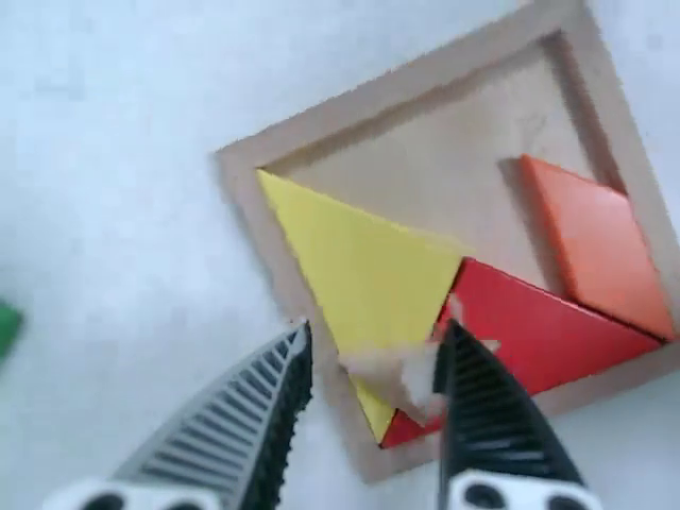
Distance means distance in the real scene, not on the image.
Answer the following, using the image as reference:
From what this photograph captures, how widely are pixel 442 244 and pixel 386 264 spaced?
19 mm

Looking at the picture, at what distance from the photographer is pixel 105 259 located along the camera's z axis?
159 mm

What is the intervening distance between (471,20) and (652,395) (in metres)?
0.136

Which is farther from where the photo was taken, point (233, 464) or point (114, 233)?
point (114, 233)

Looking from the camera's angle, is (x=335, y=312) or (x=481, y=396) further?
(x=335, y=312)

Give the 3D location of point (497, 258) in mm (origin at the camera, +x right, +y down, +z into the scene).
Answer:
(51, 1, 155)

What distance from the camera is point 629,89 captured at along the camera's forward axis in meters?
0.150

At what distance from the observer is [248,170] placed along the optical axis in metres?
0.147

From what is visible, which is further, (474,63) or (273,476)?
(474,63)

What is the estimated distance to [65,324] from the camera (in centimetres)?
16.2

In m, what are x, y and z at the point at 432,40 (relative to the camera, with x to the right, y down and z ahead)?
(0.029, -0.067, 0.150)

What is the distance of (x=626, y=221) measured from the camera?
146mm

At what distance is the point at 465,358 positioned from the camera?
112 millimetres

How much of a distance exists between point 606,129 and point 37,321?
0.191m

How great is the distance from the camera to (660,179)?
153 millimetres

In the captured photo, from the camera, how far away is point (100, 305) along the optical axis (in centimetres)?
16.1

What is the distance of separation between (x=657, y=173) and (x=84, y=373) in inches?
7.82
